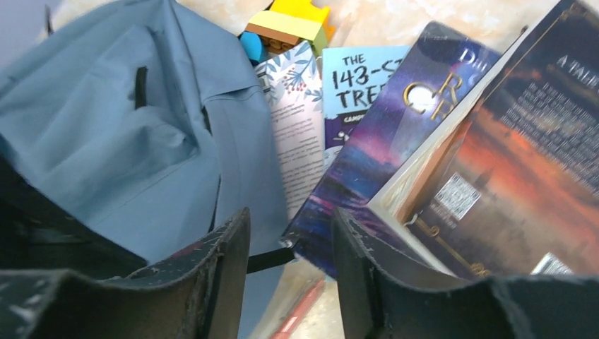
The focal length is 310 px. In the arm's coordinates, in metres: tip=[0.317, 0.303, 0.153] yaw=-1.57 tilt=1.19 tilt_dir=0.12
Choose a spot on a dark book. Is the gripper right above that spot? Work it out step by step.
Dark book: pixel (523, 176)
Spot straight below the gripper: (322, 229)
Offset right in the image ~ 0.129 m
Offset up in the image ~ 0.029 m
Image right, in the arm's axes = (cos(yaw), sin(yaw)) = (cos(-1.57), sin(-1.57)) = (0.001, -1.000)
Image up, in the arm's axes = (-sin(yaw), cos(yaw)) = (1.000, 0.001)
Move = offset right * image right + offset up * image up = 0.129 * (0.001, -1.000) + 0.029 * (1.000, 0.001) = (0.029, -0.129) m
New position = tip + move = (0.317, 0.303) + (0.029, -0.129) = (0.346, 0.174) m
Distance to move = sqrt(0.029**2 + (-0.129)**2) = 0.132 m
Lined up (within 0.02 m)? 0.132 >= 0.02, so no
